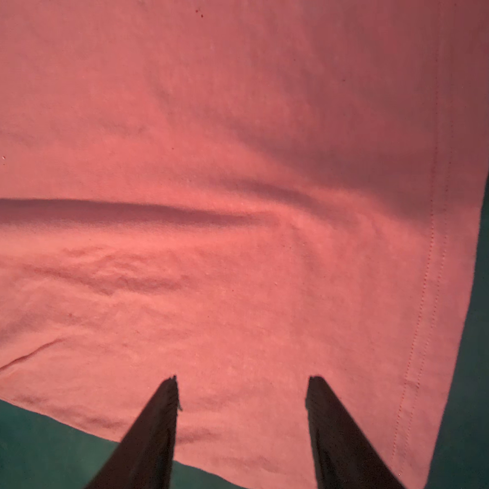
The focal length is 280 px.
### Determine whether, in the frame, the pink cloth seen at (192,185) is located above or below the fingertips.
above

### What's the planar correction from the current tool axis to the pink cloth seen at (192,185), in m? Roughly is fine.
0.02 metres to the left, 0.04 metres up

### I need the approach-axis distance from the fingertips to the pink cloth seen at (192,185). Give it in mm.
105 millimetres

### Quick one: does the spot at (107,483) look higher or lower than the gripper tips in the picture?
lower

